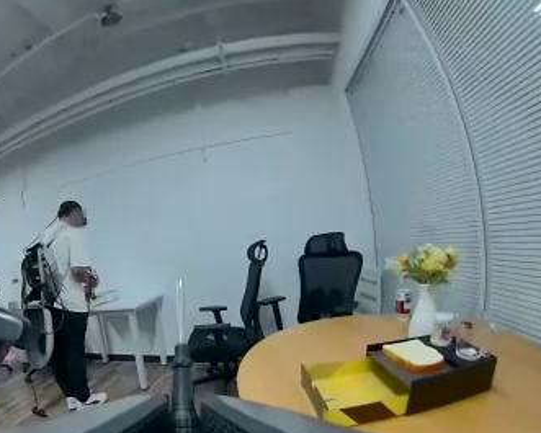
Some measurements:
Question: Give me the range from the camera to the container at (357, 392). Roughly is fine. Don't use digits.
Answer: fifty centimetres

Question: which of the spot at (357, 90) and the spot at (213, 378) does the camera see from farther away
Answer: the spot at (357, 90)

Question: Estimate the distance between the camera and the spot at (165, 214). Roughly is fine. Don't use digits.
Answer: two hundred thirty-two centimetres

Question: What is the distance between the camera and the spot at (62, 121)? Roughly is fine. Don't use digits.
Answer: two hundred nine centimetres

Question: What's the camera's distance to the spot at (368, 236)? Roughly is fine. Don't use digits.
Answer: two hundred thirty-one centimetres

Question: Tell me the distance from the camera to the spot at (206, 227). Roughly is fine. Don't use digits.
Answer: two hundred thirty-two centimetres

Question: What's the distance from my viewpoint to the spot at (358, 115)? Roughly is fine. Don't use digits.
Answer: two hundred twenty centimetres

